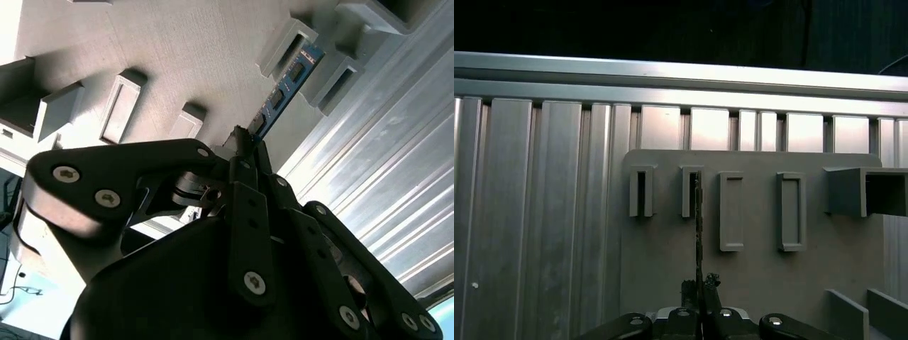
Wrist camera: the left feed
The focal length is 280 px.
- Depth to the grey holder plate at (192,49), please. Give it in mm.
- 183 millimetres
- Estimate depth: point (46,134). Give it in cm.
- 18.6 centimetres
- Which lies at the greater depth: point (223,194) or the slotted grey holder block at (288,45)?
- The slotted grey holder block at (288,45)
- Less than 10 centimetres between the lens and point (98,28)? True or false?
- False
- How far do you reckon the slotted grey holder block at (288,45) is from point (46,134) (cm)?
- 16.5 centimetres
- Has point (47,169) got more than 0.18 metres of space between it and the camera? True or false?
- False
